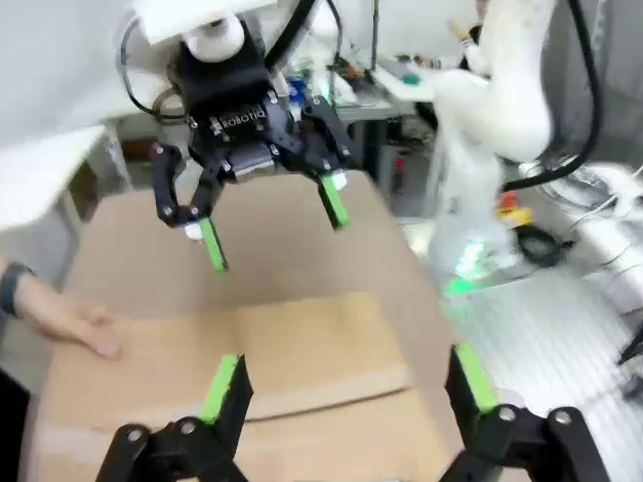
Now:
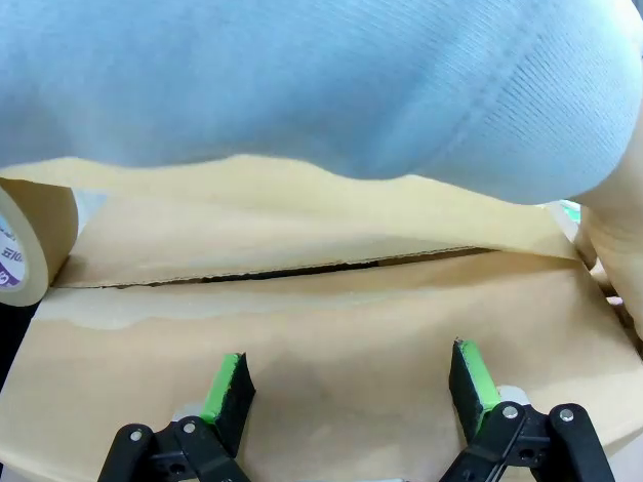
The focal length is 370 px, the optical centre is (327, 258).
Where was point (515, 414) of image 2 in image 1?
on the gripper
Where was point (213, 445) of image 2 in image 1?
on the gripper
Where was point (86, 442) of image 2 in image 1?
out of view
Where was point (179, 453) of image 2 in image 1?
on the gripper
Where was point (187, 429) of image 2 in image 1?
on the gripper
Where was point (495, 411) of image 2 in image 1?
on the gripper
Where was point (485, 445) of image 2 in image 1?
on the gripper
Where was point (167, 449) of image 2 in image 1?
on the gripper
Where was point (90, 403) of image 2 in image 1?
out of view
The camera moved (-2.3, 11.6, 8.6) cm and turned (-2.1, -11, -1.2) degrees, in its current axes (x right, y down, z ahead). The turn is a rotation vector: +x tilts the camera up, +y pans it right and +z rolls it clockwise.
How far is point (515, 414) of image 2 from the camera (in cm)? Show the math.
Match in image 1: it moves with the camera, so can't triangulate
Estimated depth ≈ 11.5 cm
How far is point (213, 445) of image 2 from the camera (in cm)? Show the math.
Match in image 1: it moves with the camera, so can't triangulate
Estimated depth ≈ 11.2 cm
